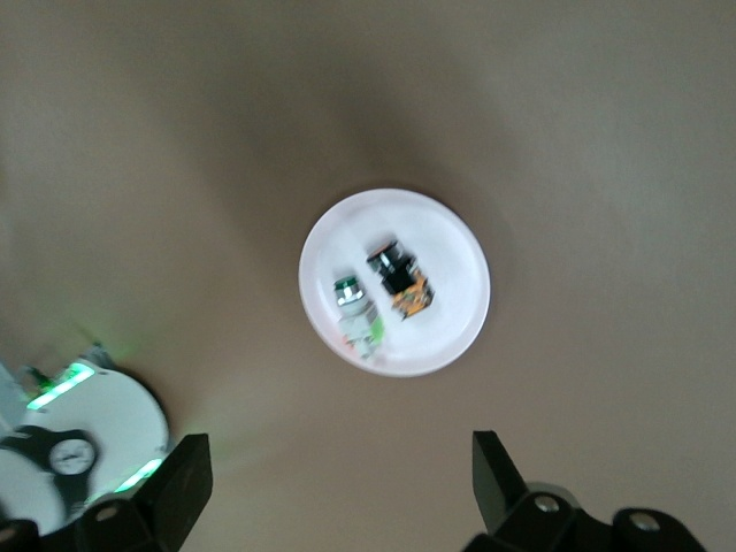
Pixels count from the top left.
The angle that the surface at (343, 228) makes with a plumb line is 76°.
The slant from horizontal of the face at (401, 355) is 12°.
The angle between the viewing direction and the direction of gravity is 25°.
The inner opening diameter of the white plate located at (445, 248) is 0.173 m.
